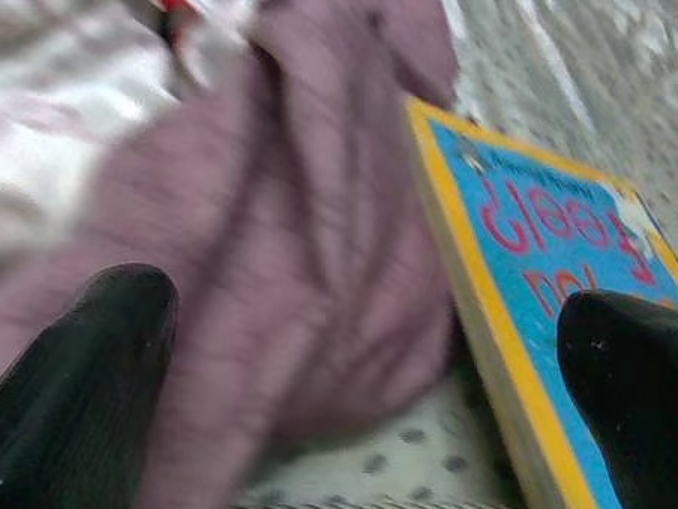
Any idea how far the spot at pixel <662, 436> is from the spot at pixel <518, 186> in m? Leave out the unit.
0.205
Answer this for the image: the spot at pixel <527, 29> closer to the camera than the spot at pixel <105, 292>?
No
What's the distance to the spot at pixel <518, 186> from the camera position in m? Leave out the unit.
0.267
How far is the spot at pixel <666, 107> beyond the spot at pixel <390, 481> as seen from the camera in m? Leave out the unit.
0.259
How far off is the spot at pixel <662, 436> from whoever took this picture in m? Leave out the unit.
0.073
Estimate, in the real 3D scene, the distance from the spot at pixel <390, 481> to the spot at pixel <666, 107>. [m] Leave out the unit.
0.383
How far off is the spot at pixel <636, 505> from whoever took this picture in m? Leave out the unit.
0.079
